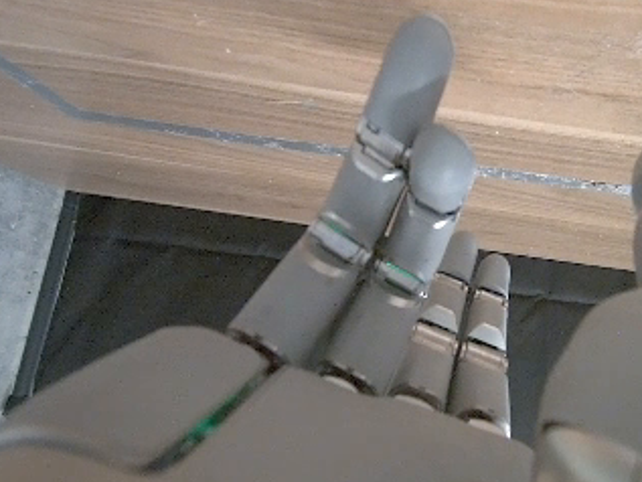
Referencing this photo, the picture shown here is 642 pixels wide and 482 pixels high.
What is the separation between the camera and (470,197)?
40.3 cm

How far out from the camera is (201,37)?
11.23 inches

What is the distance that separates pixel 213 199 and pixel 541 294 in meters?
0.42

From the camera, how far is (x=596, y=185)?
0.32m

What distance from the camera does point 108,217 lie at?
722mm

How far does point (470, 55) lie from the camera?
22.7cm

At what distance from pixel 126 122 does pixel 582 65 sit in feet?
1.16

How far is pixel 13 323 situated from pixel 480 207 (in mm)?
620

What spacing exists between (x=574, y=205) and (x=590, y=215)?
29mm

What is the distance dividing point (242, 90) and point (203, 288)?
37.7 centimetres

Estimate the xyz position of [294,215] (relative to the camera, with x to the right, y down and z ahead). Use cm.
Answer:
(-2.6, -2.7, 60.0)

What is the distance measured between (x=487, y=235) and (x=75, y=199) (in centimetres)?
56.2

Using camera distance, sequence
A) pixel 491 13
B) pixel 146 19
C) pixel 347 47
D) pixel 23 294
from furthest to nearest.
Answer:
pixel 23 294
pixel 146 19
pixel 347 47
pixel 491 13

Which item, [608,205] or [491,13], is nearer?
[491,13]

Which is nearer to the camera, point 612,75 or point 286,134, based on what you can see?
point 612,75

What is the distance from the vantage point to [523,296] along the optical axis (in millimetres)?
546

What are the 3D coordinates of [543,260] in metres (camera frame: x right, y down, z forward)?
(0.293, 0.021, 0.550)

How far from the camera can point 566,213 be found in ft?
1.27

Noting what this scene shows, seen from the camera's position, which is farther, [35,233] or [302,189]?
[35,233]

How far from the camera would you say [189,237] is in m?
0.68

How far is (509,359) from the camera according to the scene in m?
0.53

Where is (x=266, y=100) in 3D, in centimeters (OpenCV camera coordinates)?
(-3.1, -8.5, 33.3)

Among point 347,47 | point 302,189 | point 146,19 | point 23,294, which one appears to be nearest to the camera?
point 347,47
